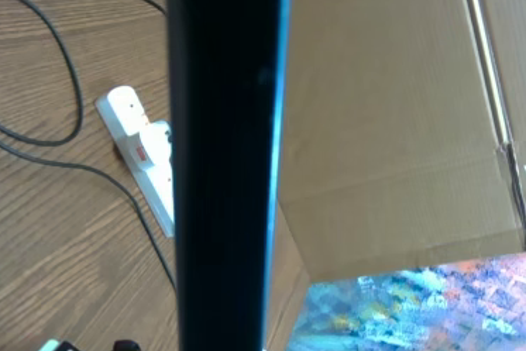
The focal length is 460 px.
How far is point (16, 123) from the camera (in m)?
0.461
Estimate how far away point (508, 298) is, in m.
0.921
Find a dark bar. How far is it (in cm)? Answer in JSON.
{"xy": [226, 7], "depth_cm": 4.2}
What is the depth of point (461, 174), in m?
0.837
